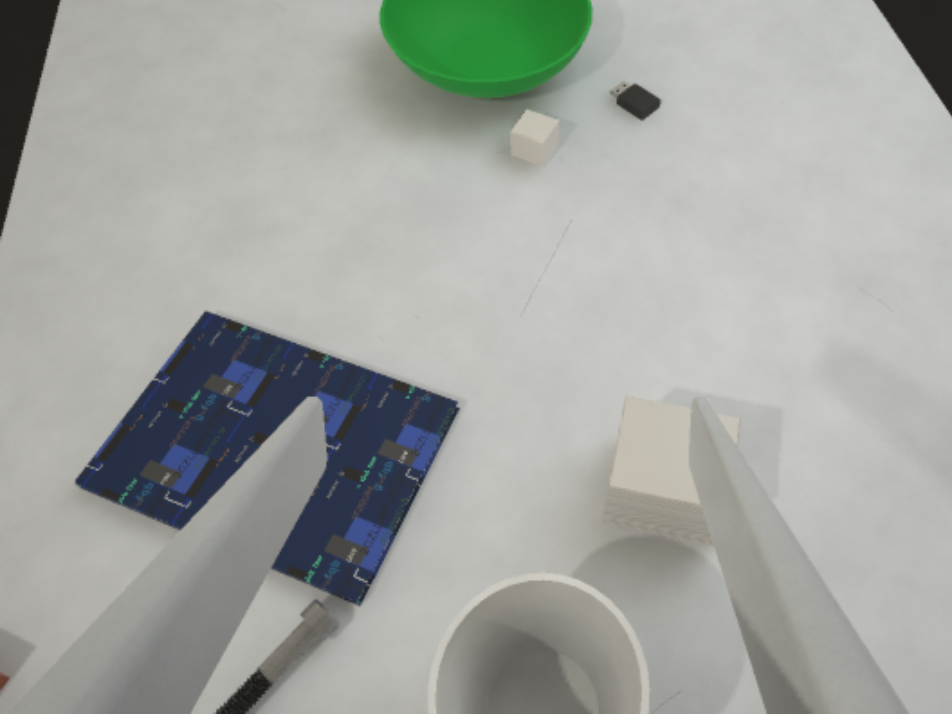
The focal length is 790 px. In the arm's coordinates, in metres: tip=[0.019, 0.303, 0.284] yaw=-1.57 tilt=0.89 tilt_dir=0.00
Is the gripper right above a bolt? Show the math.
Bolt: at (282, 659)
Going straight down, the gripper lands at: (534, 659)
Gap right in the picture ~ -0.122 m
Gap up in the picture ~ 0.000 m
Picture right, in the arm's axes = (cos(yaw), sin(yaw)) = (cos(-1.57), sin(-1.57)) = (0.001, -1.000)
Picture up, in the arm's axes = (-sin(yaw), cos(yaw)) = (1.000, 0.001)
Move = gap right * picture right + gap up * picture up = -0.122 * (0.001, -1.000) + 0.000 * (1.000, 0.001) = (0.000, 0.122) m
Target = tip + move = (0.019, 0.303) + (0.000, 0.122) = (0.019, 0.425) m
Length of the move = sqrt(0.000**2 + 0.122**2) = 0.122 m
Lined up (within 0.02 m)? 0.122 >= 0.02, so no
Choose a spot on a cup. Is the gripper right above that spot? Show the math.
Cup: at (540, 653)
Going straight down, the gripper lands at: (534, 659)
Gap right in the picture ~ 0.003 m
Gap up in the picture ~ 0.003 m
Picture right, in the arm's axes = (cos(yaw), sin(yaw)) = (cos(-1.57), sin(-1.57)) = (0.001, -1.000)
Picture up, in the arm's axes = (-sin(yaw), cos(yaw)) = (1.000, 0.001)
Move = gap right * picture right + gap up * picture up = 0.003 * (0.001, -1.000) + 0.003 * (1.000, 0.001) = (0.003, -0.003) m
Target = tip + move = (0.019, 0.303) + (0.003, -0.003) = (0.022, 0.300) m
Length of the move = sqrt(0.003**2 + (-0.003)**2) = 0.004 m
Lined up (within 0.02 m)? 0.004 < 0.02, so yes
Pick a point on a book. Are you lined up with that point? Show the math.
Book: at (238, 408)
Going straight down, the gripper lands at: (534, 659)
Gap right in the picture ~ -0.175 m
Gap up in the picture ~ 0.135 m
Picture right, in the arm's axes = (cos(yaw), sin(yaw)) = (cos(-1.57), sin(-1.57)) = (0.001, -1.000)
Picture up, in the arm's axes = (-sin(yaw), cos(yaw)) = (1.000, 0.001)
Move = gap right * picture right + gap up * picture up = -0.175 * (0.001, -1.000) + 0.135 * (1.000, 0.001) = (0.135, 0.175) m
Target = tip + move = (0.019, 0.303) + (0.135, 0.175) = (0.154, 0.478) m
Length of the move = sqrt(0.135**2 + 0.175**2) = 0.221 m
Lined up (within 0.02 m)? 0.221 >= 0.02, so no
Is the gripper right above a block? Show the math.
Block: at (657, 473)
Going straight down, the gripper lands at: (534, 659)
Gap right in the picture ~ 0.061 m
Gap up in the picture ~ 0.077 m
Picture right, in the arm's axes = (cos(yaw), sin(yaw)) = (cos(-1.57), sin(-1.57)) = (0.001, -1.000)
Picture up, in the arm's axes = (-sin(yaw), cos(yaw)) = (1.000, 0.001)
Move = gap right * picture right + gap up * picture up = 0.061 * (0.001, -1.000) + 0.077 * (1.000, 0.001) = (0.077, -0.061) m
Target = tip + move = (0.019, 0.303) + (0.077, -0.061) = (0.096, 0.242) m
Length of the move = sqrt(0.077**2 + (-0.061)**2) = 0.098 m
Lined up (within 0.02 m)? 0.098 >= 0.02, so no
